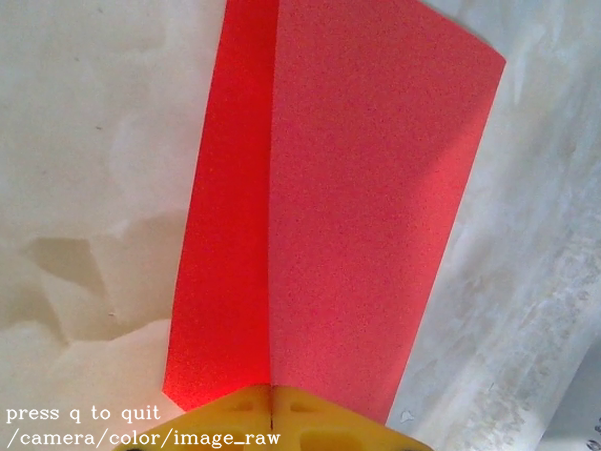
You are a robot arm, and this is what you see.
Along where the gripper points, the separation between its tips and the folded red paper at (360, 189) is 1.2 in.
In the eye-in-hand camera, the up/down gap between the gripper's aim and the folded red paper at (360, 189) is 1.6 in up.
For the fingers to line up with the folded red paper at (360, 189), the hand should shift 0.9 in to the right.
